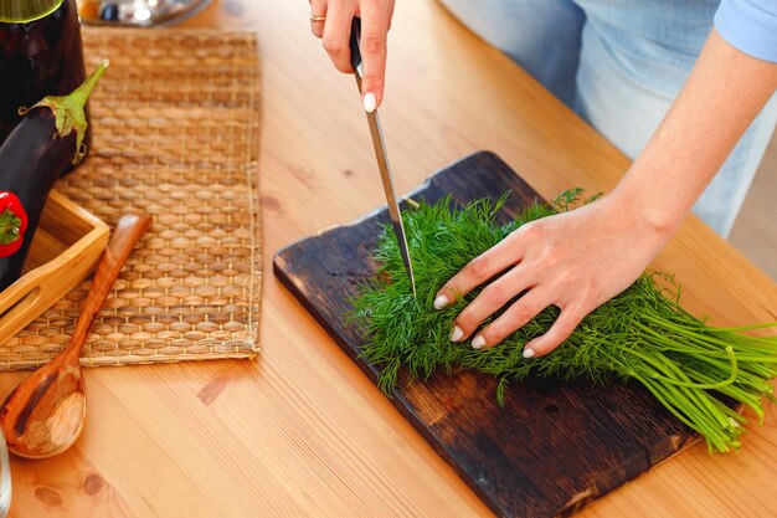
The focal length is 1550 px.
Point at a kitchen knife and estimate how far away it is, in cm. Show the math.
Position in the image: (382, 157)
Edge pixels: (355, 18), (415, 293)
Apparent size = sqrt((415 - 355)**2 + (293 - 18)**2) = 281 px
Physical size ~ 21.0 cm
Depth = focal length * physical size / apparent size = 1550 * 21.0 / 281 = 115.8 cm
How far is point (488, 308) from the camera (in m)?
1.165
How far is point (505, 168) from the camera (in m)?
1.327
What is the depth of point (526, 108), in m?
1.396
